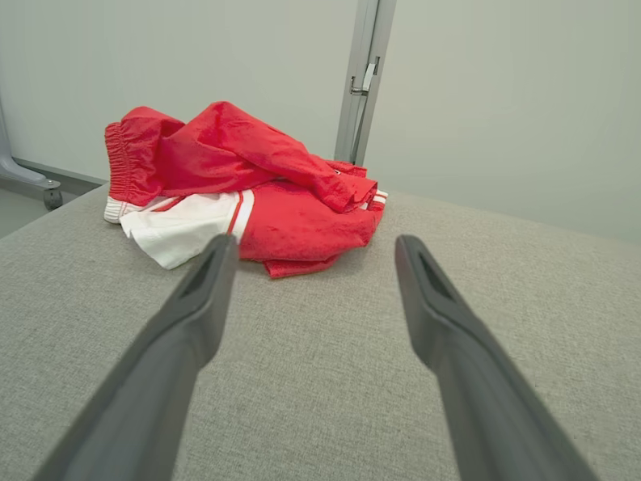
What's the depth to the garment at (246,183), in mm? It's 371 millimeters away.
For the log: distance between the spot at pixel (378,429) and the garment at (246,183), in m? Estimated: 0.239 meters.
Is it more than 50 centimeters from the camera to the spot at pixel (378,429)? No
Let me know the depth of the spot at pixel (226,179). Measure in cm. It's 36.5 centimeters away.
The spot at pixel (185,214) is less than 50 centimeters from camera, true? Yes
